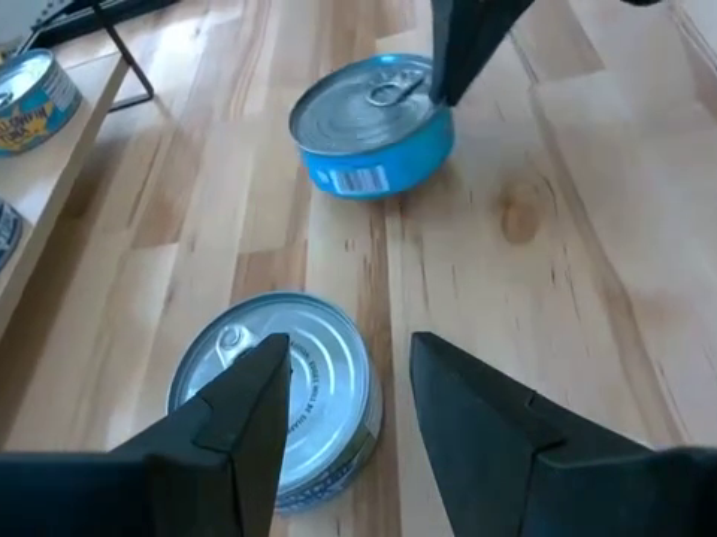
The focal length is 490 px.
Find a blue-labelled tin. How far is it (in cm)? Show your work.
Pixel: (374, 133)
Opposite edges: (301, 156), (437, 104)
Apparent span = √((437 - 301)² + (156 - 104)²) = 146 px
True span ≈ 7.0 cm
Distance from the camera = focal length × true span / apparent span = 490 × 7.0 / 146 = 23.5 cm
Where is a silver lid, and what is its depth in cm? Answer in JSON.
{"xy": [366, 105], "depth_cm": 24.7}
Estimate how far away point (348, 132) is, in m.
0.238
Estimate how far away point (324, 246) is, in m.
0.266
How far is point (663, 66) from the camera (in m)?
0.263
